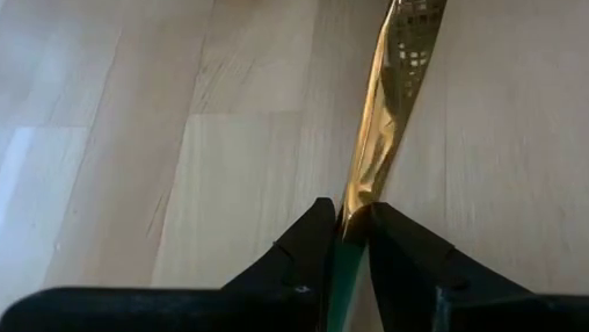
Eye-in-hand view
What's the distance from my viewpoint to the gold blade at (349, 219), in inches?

About 4.2 in.

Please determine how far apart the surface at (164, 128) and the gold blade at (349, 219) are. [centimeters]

About 8.6 cm.

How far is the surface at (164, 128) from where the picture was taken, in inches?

About 5.9 in.

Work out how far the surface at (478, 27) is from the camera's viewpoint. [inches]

About 4.7 in.

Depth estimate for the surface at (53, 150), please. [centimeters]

About 16.6 cm.

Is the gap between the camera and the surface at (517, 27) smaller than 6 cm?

No.

